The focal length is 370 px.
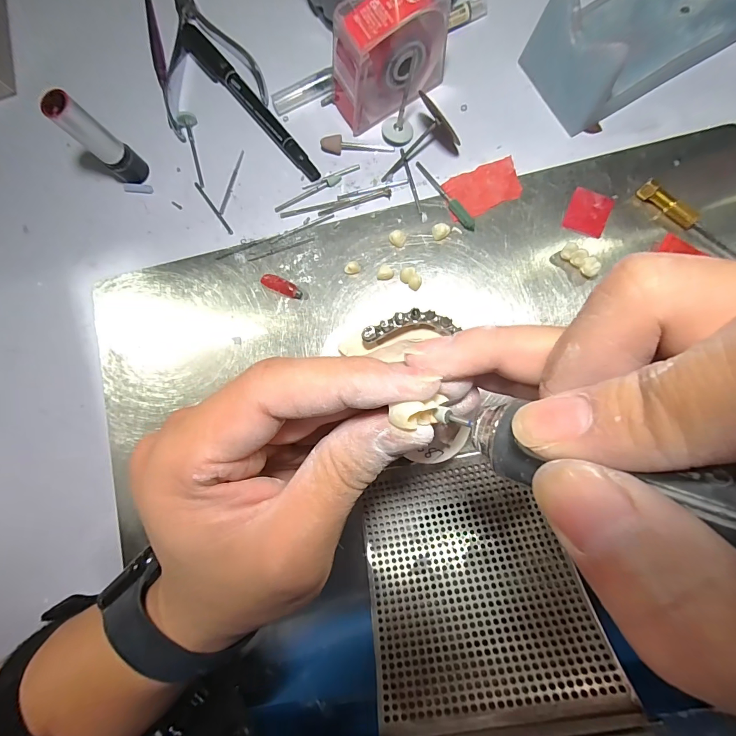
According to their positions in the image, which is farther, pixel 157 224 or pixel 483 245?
pixel 157 224

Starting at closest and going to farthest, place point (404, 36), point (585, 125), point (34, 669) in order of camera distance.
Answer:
point (34, 669) → point (404, 36) → point (585, 125)

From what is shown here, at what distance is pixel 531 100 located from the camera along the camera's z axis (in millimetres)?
226

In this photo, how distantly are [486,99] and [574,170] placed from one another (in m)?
0.07

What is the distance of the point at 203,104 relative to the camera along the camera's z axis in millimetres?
248

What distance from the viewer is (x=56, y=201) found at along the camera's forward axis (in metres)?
0.26

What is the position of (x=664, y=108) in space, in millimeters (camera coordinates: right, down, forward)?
(172, -150, 216)

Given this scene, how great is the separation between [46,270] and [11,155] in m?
0.09

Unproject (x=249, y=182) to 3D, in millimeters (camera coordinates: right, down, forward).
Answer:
(-76, -120, 241)

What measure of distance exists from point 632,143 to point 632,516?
0.24 meters

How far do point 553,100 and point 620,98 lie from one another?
36 mm

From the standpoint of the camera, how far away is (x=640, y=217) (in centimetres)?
21.2

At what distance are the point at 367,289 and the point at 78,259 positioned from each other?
19.9 cm

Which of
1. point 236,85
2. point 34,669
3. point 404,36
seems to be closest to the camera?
point 34,669

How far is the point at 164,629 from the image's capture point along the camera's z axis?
0.455ft

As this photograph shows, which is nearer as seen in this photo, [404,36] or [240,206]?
[404,36]

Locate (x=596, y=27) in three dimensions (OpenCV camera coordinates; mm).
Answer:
(132, -197, 216)

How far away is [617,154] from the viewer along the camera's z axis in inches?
8.49

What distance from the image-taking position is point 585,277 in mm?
209

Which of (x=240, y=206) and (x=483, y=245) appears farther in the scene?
(x=240, y=206)

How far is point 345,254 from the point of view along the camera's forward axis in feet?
0.75

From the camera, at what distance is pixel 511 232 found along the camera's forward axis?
0.22m

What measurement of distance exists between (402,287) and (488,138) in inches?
4.13
